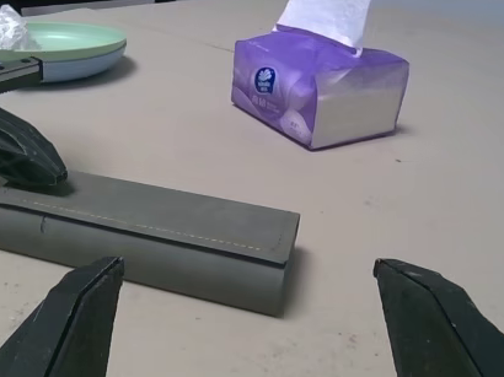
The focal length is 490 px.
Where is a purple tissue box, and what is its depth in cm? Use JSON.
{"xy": [326, 96], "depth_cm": 36.4}
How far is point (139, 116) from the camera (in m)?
0.42
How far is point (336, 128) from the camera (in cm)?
38.1
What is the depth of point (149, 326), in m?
0.21
